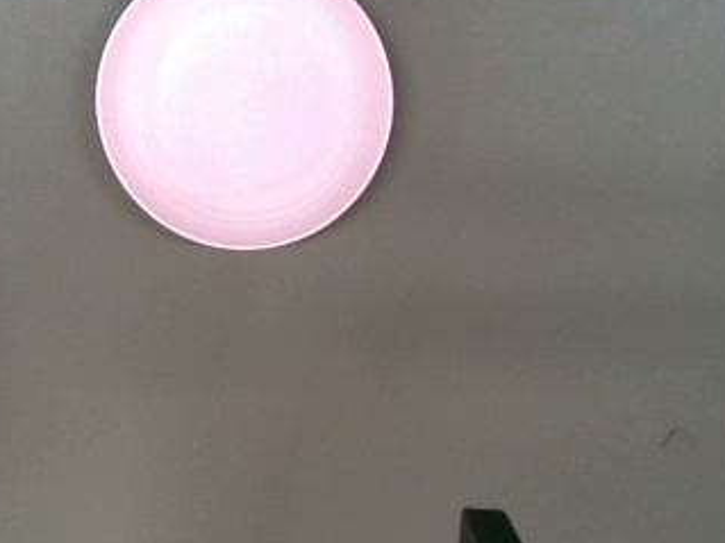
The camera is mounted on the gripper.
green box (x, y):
Not in view
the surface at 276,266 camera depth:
637 millimetres
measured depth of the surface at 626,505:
713 millimetres
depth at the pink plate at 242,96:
600 millimetres
